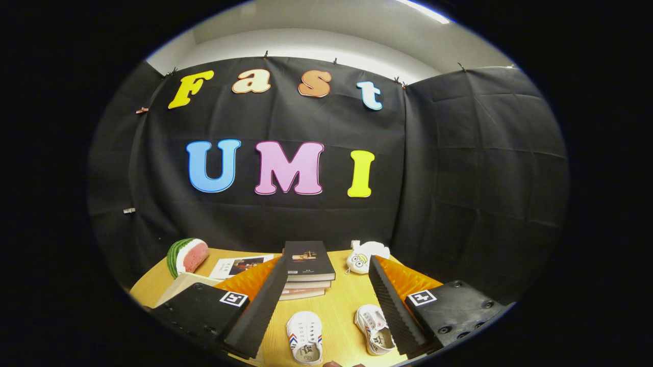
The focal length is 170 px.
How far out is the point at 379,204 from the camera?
102.3 centimetres

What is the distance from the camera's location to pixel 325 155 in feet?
2.872

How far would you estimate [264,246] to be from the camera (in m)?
0.827

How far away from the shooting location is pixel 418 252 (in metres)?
0.943

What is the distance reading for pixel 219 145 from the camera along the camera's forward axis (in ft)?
2.270

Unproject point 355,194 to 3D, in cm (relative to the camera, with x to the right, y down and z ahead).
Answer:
(14.2, 2.9, 96.0)

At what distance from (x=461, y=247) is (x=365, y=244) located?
0.591m

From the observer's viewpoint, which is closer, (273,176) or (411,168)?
(273,176)

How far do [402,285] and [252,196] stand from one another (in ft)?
2.732

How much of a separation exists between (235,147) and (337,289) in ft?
2.818

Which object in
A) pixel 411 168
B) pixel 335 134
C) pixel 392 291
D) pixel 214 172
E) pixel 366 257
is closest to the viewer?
pixel 392 291

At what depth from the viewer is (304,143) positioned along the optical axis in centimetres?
83.0

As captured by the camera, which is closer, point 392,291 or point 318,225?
point 392,291

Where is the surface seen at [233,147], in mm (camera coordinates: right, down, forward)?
(-493, -248, 721)

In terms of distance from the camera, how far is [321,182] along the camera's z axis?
2.911 feet

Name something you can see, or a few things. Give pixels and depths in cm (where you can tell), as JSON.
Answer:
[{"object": "table", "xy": [342, 300], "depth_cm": 43.2}, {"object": "watermelon-slice toy", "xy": [187, 256]}, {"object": "small plush", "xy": [363, 259], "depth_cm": 59.9}]

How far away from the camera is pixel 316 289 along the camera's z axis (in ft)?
1.480

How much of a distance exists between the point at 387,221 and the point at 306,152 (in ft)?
2.390
